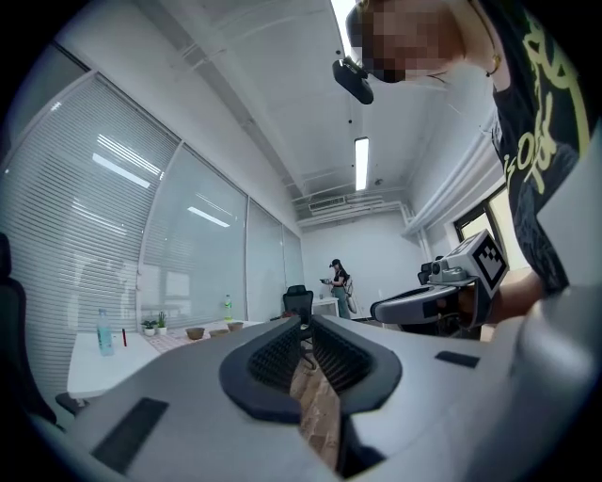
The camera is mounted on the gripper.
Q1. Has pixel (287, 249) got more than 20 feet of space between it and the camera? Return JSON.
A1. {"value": false}

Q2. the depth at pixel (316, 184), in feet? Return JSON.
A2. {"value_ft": 11.1}

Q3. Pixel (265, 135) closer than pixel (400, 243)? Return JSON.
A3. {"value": true}

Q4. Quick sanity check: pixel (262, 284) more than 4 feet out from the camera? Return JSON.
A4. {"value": true}

